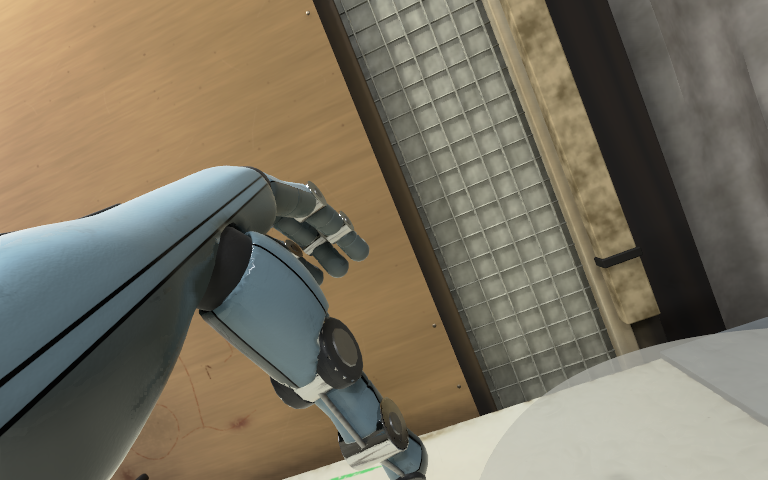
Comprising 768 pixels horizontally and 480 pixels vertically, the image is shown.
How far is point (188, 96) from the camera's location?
0.447 m

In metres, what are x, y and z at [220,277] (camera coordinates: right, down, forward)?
(-0.043, 0.010, 0.097)

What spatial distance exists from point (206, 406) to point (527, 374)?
0.418 metres

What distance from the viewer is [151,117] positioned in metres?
0.454

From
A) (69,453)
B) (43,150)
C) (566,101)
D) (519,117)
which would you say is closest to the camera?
(69,453)

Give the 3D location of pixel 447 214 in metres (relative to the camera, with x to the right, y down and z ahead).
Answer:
(0.080, -0.032, 0.467)

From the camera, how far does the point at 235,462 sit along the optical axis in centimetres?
48.7

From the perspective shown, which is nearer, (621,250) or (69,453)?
(69,453)

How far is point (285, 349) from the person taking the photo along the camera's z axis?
10.7cm

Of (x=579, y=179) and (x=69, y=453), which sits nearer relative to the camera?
(x=69, y=453)

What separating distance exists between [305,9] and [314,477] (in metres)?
0.542

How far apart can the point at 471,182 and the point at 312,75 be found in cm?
22.8

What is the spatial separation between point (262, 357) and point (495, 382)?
1.447ft

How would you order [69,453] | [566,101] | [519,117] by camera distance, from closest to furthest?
[69,453] < [566,101] < [519,117]

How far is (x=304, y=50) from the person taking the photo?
1.403ft

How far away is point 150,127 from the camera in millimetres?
456

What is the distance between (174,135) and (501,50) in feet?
1.336

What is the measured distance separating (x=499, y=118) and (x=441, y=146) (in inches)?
3.00

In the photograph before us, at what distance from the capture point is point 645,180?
0.458m

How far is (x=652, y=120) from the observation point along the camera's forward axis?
478mm

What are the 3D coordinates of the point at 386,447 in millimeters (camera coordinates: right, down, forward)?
(1, 69, 123)

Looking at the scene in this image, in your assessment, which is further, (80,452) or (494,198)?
(494,198)

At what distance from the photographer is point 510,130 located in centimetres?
45.0
